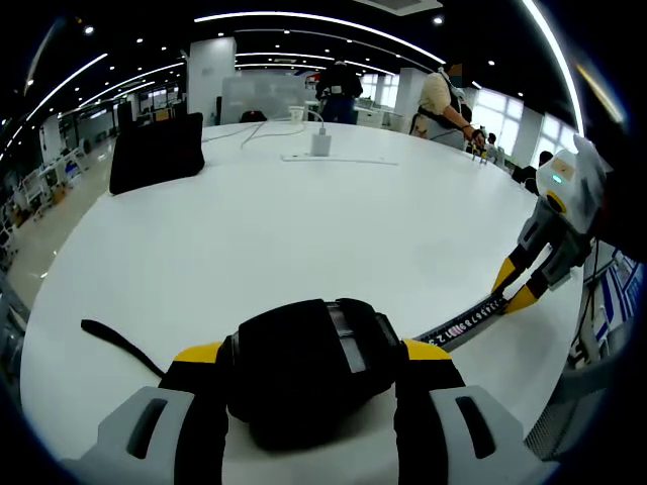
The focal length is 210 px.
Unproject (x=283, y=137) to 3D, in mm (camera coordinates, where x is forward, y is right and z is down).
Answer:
(603, -109, -339)

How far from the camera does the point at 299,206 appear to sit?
29.1 cm

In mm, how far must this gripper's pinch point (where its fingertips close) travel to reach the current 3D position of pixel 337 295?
72

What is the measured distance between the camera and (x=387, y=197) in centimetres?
34.6

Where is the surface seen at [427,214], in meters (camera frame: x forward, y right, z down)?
(0.321, 0.181, -0.052)

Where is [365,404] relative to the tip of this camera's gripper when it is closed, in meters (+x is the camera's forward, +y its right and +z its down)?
(0.000, 0.029, 0.051)

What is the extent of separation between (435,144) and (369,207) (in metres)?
1.077

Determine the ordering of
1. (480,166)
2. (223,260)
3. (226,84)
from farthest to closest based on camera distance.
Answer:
1. (480,166)
2. (226,84)
3. (223,260)

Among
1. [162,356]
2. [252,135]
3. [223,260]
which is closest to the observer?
[162,356]

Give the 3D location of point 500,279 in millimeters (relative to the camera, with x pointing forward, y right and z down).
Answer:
(182, 216, 39)

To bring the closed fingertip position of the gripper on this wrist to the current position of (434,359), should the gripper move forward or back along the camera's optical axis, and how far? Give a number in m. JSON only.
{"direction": "back", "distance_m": 0.039}

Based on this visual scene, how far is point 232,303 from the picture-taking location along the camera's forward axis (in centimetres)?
16.5

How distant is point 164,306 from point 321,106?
3066 millimetres

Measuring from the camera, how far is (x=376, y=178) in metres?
0.409

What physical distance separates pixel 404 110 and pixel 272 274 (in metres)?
6.152

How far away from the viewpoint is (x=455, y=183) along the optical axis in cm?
49.7

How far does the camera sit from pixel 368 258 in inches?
8.91

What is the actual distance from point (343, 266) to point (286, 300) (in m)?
0.069

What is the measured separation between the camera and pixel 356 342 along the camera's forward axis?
0.066 metres

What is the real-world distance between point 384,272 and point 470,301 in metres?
0.110

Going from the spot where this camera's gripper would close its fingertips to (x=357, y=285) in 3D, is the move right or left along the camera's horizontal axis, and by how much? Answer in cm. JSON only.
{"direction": "right", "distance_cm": 3.3}

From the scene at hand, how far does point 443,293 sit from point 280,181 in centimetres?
29.6

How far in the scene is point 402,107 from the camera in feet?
14.948

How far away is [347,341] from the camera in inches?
2.56

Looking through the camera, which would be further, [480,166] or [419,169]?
[480,166]

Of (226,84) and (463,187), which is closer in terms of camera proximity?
(463,187)
